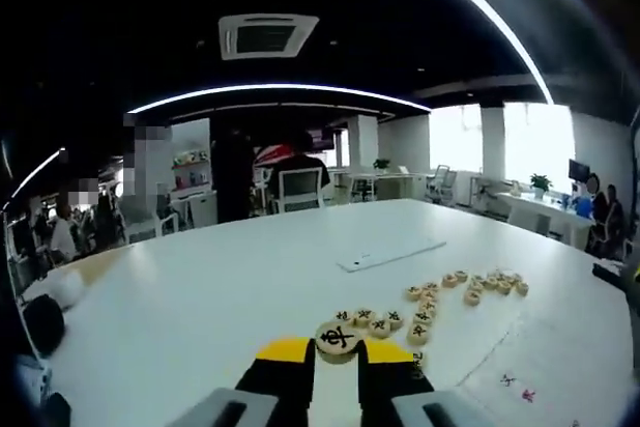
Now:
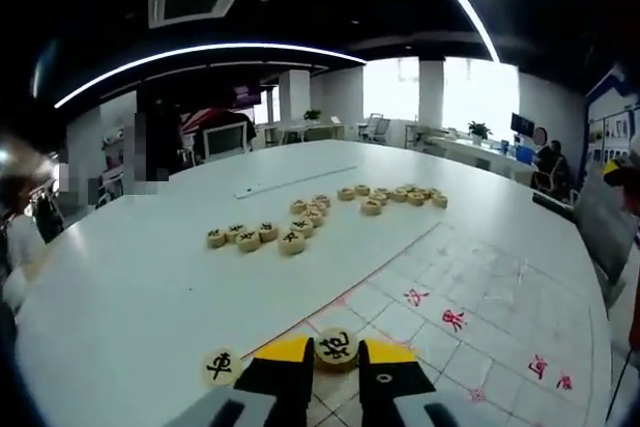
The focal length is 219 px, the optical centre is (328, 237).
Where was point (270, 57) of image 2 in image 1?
[340, 101]
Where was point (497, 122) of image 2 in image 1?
[556, 171]
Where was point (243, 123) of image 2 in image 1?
[319, 169]
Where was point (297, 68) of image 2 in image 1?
[366, 114]
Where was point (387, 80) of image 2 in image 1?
[452, 129]
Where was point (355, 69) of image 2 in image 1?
[421, 118]
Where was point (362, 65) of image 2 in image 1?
[428, 113]
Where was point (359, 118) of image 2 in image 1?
[426, 169]
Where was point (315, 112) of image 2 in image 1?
[385, 161]
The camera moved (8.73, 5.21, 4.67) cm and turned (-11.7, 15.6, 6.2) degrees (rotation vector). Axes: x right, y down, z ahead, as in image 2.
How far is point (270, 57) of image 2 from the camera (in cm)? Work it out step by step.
Match in image 1: (340, 101)
Lens distortion: too large to triangulate
Depth by eye ≈ 384.4 cm
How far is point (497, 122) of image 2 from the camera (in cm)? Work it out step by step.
Match in image 1: (556, 171)
Lens distortion: too large to triangulate
Depth by eye ≈ 285.5 cm
